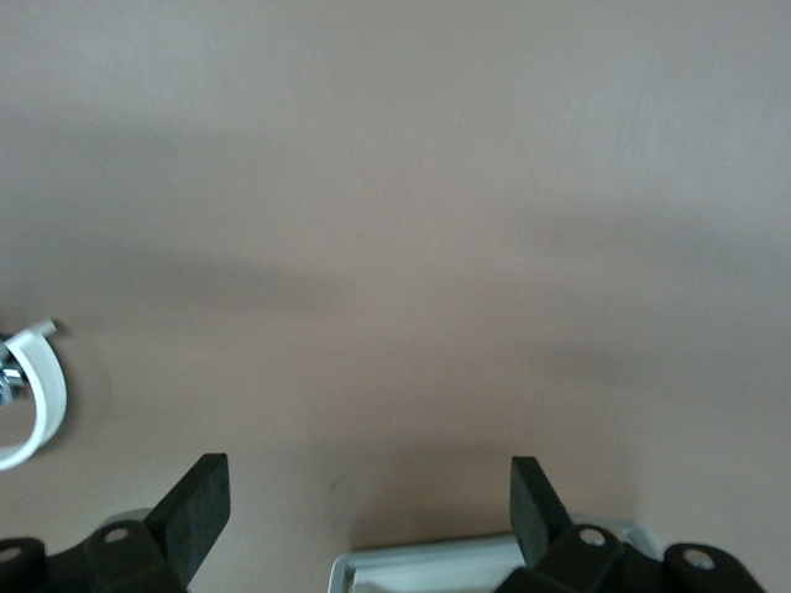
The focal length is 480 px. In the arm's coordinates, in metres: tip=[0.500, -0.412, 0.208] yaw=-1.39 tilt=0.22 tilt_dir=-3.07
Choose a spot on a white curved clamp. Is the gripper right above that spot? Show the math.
White curved clamp: pixel (29, 346)
Where the gripper would land: (392, 298)
Error right in the image ≈ -0.286 m
Error up in the image ≈ -0.032 m
Image right, in the arm's axes = (cos(yaw), sin(yaw)) = (cos(-1.39), sin(-1.39)) = (0.180, -0.984)
Image up, in the arm's axes = (-sin(yaw), cos(yaw)) = (0.984, 0.180)
Move = error right × image right + error up × image up = -0.286 × (0.180, -0.984) + (-0.032) × (0.984, 0.180) = (-0.083, 0.276) m
Target = tip + move = (0.500, -0.412) + (-0.083, 0.276) = (0.417, -0.136) m
Length of the move = √((-0.083)² + 0.276²) = 0.288 m
Lined up (within 0.02 m)? 0.288 ≥ 0.02, so no
